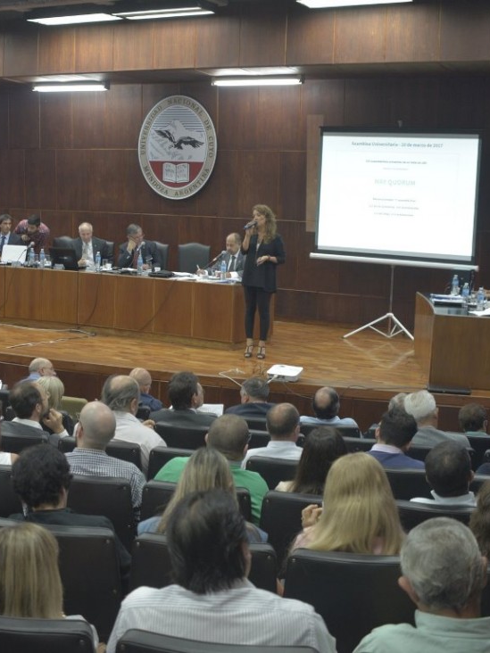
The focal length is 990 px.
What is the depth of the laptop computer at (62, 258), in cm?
1053.1
